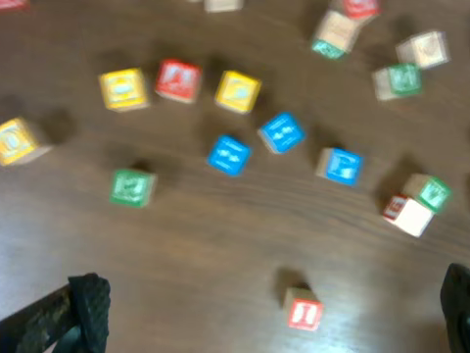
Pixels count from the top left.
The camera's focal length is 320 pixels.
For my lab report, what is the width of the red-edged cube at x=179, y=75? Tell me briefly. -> Width-wise, the red-edged cube at x=179, y=75 comes in at 36 mm.
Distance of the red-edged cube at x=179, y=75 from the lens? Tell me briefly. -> Relative to the camera, the red-edged cube at x=179, y=75 sits at a depth of 289 mm.
